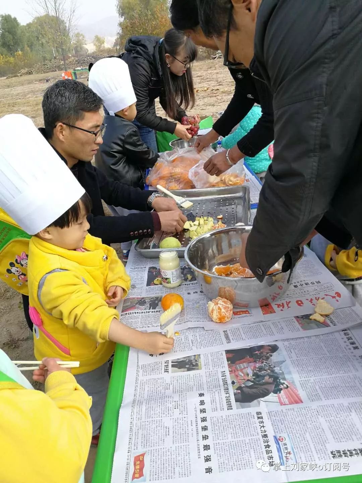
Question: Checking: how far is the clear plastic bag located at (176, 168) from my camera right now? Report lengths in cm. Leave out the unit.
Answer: 185.4

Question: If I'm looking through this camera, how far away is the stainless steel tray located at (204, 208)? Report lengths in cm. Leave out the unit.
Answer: 154.9

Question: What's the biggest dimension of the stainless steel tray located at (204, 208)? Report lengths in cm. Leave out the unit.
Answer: 41.9

